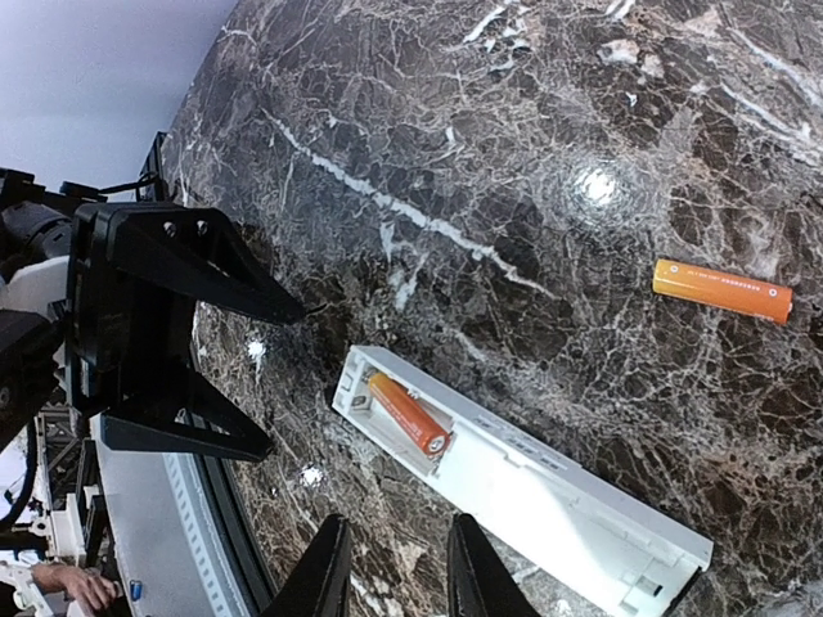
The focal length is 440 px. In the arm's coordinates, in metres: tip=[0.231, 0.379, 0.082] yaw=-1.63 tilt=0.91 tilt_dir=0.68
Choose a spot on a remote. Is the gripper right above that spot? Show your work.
Remote: at (540, 504)
Going straight down, the gripper lands at: (496, 494)
Gap right in the picture ≈ 0.015 m
Gap up in the picture ≈ -0.002 m
Picture right, in the arm's axes = (cos(yaw), sin(yaw)) = (cos(-1.63), sin(-1.63)) = (-0.059, -0.998)
Picture up, in the arm's axes = (-sin(yaw), cos(yaw)) = (0.998, -0.059)
Move = gap right × picture right + gap up × picture up = 0.015 × (-0.059, -0.998) + (-0.002) × (0.998, -0.059) = (-0.003, -0.015) m
Goal = tip + move = (0.231, 0.379) + (-0.003, -0.015) = (0.228, 0.364) m
Length of the move = √((-0.003)² + (-0.015)²) = 0.015 m
Lined up (within 0.02 m)? 0.015 < 0.02, so yes
